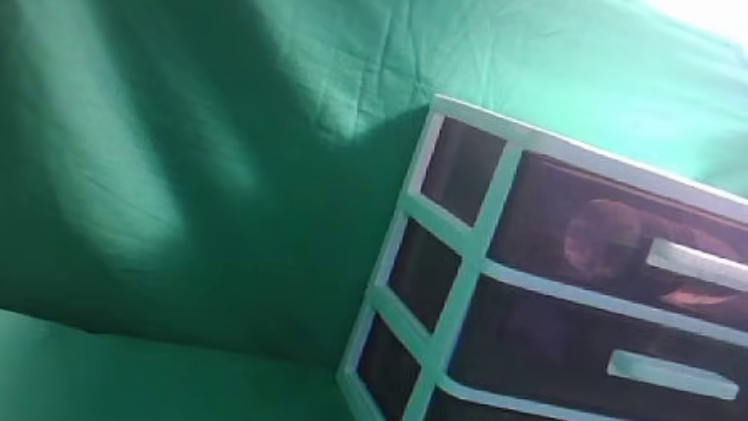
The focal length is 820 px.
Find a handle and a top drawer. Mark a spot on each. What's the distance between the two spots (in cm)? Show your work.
Handle: pixel (688, 262), depth ~ 59.9 cm
Top drawer: pixel (576, 228), depth ~ 58.2 cm
Difference in the image plane ~ 8.7 cm
Depth difference = 59.9 - 58.2 = 1.7 cm
Total distance = sqrt(difference in the image plane**2 + depth difference**2) = sqrt(8.7**2 + 1.7**2) = 8.9 cm
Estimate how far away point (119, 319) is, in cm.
73.0
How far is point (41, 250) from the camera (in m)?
0.687
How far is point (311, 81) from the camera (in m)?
0.706
